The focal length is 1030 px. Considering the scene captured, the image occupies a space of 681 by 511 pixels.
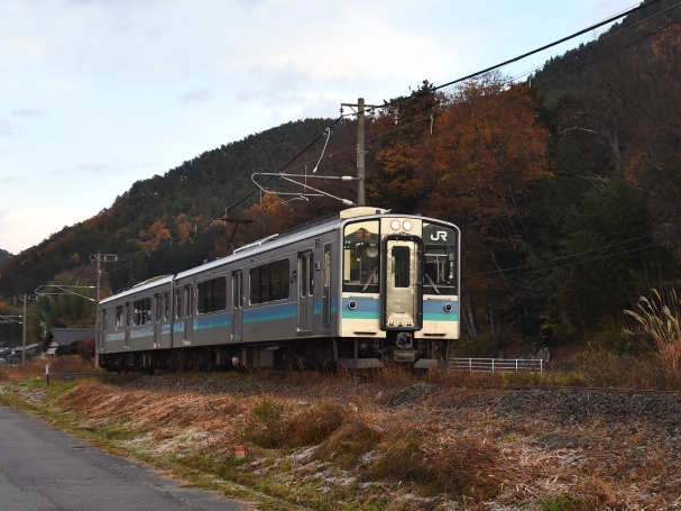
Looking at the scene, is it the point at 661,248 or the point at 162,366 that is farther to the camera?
the point at 661,248

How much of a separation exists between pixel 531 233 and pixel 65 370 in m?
23.3

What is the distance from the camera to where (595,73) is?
66.7 meters

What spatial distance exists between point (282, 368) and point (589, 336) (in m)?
23.2

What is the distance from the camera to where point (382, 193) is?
54.2 metres

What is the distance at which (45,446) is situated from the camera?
1320 centimetres

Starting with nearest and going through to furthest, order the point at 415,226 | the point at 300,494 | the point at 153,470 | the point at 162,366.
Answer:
the point at 300,494 < the point at 153,470 < the point at 415,226 < the point at 162,366

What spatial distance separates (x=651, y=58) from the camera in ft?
172

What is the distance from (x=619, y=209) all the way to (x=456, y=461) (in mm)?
37006

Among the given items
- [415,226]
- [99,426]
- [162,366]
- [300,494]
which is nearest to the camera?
[300,494]

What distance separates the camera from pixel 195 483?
933 cm

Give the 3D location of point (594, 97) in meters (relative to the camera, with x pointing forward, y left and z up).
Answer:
(58.08, -14.30, 8.92)

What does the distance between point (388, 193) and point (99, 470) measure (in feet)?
143

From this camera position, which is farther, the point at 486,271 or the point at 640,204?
the point at 486,271

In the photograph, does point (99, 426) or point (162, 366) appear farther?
point (162, 366)

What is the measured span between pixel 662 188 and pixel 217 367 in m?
20.5

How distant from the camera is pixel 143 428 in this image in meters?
14.4

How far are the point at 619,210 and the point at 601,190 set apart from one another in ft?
6.18

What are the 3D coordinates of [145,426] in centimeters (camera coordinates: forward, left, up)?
(1453, 274, -239)

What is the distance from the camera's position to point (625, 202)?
42.7m

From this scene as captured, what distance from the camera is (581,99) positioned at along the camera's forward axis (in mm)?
58960

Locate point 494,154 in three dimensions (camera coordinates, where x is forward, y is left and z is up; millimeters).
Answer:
(46715, -6963, 4574)

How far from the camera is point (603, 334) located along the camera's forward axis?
4014 centimetres
